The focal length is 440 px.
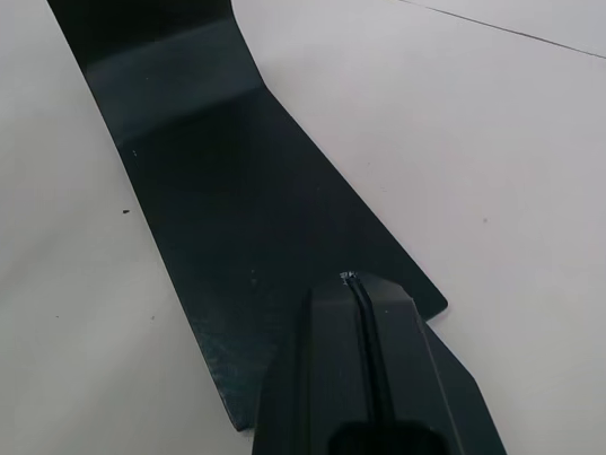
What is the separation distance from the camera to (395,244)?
0.116 meters

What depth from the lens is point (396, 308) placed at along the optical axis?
7.2 centimetres

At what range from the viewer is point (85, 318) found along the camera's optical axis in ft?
0.382

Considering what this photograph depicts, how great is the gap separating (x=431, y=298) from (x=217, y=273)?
5.4 centimetres

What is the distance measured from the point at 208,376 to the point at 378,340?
51mm

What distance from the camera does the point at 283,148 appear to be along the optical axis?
0.436 ft

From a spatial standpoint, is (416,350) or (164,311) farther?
(164,311)

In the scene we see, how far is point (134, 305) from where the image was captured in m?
0.114

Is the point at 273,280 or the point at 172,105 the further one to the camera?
the point at 172,105

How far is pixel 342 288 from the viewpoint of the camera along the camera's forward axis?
79 mm

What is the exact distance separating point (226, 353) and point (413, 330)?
4.4 centimetres

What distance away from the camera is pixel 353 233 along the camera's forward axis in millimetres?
116

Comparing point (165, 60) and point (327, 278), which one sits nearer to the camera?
point (327, 278)

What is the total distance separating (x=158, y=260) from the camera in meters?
0.116

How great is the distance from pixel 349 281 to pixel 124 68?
0.099 meters

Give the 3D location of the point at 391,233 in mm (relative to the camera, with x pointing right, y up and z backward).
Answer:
(23, -2, -118)

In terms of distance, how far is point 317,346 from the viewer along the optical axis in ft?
0.209

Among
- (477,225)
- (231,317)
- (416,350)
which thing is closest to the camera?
(416,350)

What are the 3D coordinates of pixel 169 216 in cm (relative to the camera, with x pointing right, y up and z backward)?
(-3.5, 0.3, -11.7)

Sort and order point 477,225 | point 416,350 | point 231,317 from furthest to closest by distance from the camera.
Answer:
1. point 477,225
2. point 231,317
3. point 416,350

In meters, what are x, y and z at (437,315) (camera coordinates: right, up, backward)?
(0.034, -0.023, -0.113)

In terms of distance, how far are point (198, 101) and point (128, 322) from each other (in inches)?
2.83
